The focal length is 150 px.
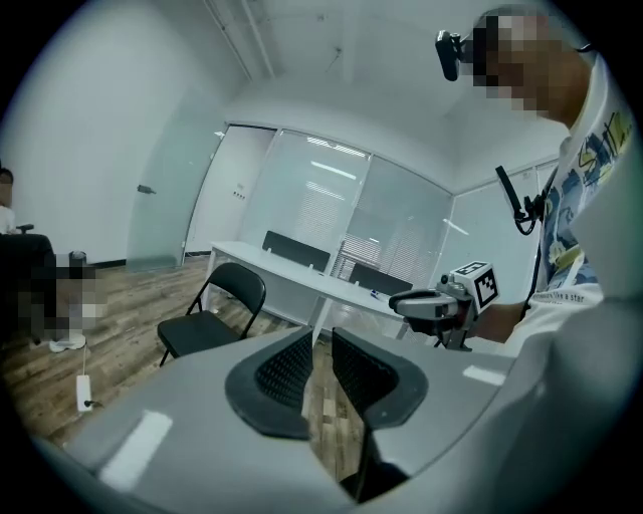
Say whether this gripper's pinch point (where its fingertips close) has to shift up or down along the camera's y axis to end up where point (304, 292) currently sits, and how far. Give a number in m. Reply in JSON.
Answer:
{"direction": "down", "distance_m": 0.405}

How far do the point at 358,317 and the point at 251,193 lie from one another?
82.96 inches

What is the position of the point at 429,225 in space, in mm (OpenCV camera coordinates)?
(1402, -384, 1682)

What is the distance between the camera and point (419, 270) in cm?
172.3

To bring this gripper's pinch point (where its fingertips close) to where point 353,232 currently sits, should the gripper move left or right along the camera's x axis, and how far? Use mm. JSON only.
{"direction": "right", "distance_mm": 376}

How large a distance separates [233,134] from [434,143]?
3324 millimetres

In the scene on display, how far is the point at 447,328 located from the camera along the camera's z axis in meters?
0.210

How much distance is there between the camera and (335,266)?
1.755m

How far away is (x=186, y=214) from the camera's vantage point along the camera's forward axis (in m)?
1.736

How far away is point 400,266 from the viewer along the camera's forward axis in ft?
5.670

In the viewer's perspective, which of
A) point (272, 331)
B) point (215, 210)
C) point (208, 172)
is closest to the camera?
point (272, 331)

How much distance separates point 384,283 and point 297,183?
1594 millimetres

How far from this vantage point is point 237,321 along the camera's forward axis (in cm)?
143.5

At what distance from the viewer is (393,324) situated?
1.842 m

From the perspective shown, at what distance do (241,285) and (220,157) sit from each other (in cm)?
265.0

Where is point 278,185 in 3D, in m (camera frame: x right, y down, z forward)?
(-0.505, -0.861, 1.729)

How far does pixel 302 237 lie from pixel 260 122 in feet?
5.927

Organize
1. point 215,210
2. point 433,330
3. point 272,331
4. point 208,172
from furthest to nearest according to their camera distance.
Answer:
point 215,210, point 208,172, point 272,331, point 433,330

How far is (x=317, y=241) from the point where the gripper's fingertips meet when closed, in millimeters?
1651

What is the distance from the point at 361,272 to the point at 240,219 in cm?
163.0

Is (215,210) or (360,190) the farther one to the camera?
(215,210)

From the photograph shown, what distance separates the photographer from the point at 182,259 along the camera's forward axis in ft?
6.258

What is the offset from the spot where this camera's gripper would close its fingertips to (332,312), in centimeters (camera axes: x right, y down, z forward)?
(14.3, 67.5, 173.5)

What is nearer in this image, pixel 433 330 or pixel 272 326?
pixel 433 330

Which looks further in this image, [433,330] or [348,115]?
[348,115]

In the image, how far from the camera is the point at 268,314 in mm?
1825

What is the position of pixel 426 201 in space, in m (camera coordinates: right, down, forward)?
(1.370, -0.698, 1.662)
